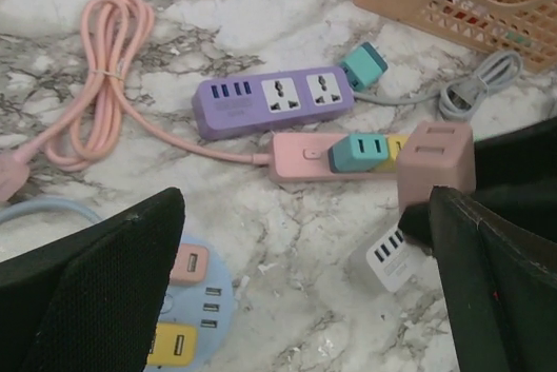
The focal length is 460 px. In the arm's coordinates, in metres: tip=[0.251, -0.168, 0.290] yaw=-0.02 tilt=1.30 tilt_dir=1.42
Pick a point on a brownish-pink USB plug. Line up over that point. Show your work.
Brownish-pink USB plug: at (192, 257)
Going straight down, the gripper lands at: (188, 266)
Gap right in the picture: about 0.003 m
Gap up in the picture: about 0.006 m
Picture right, in the arm's axes = (cos(yaw), sin(yaw)) = (cos(-0.02), sin(-0.02)) = (1.000, -0.020)
Picture up, in the arm's axes = (-sin(yaw), cos(yaw)) = (0.020, 1.000)
Move = gap right * picture right + gap up * picture up = 0.003 * (1.000, -0.020) + 0.006 * (0.020, 1.000) = (0.003, 0.006) m
Target = tip + move = (0.251, -0.168) + (0.003, 0.006) = (0.254, -0.162) m
Distance to move = sqrt(0.003^2 + 0.006^2) = 0.007 m
Lined up to begin with (within 0.02 m)? 0.007 < 0.02, so yes
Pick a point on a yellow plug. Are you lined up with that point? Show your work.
Yellow plug: at (174, 345)
Going straight down, the gripper lands at: (188, 266)
Gap right in the picture: about -0.003 m
Gap up in the picture: about -0.050 m
Picture right, in the arm's axes = (cos(yaw), sin(yaw)) = (cos(-0.02), sin(-0.02)) = (1.000, -0.020)
Picture up, in the arm's axes = (-sin(yaw), cos(yaw)) = (0.020, 1.000)
Move = gap right * picture right + gap up * picture up = -0.003 * (1.000, -0.020) + (-0.050) * (0.020, 1.000) = (-0.004, -0.050) m
Target = tip + move = (0.251, -0.168) + (-0.004, -0.050) = (0.247, -0.218) m
Distance to move = sqrt((-0.004)^2 + (-0.050)^2) = 0.050 m
Lined up (within 0.02 m)? 0.050 >= 0.02, so no
